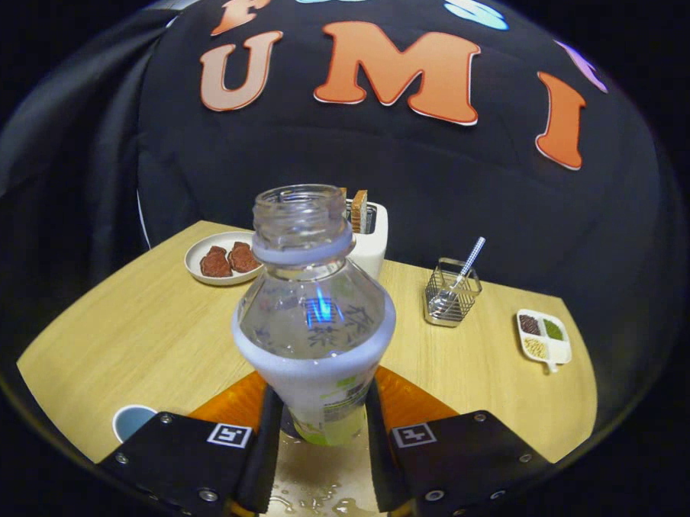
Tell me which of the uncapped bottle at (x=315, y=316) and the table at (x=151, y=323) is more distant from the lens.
The table

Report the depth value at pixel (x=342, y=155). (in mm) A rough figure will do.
About 539 mm

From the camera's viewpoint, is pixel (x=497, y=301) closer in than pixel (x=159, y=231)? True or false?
True

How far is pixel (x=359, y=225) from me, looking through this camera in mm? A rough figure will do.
About 390 mm

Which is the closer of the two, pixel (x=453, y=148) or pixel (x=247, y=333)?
Pixel (x=247, y=333)

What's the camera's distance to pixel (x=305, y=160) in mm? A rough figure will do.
About 570 mm

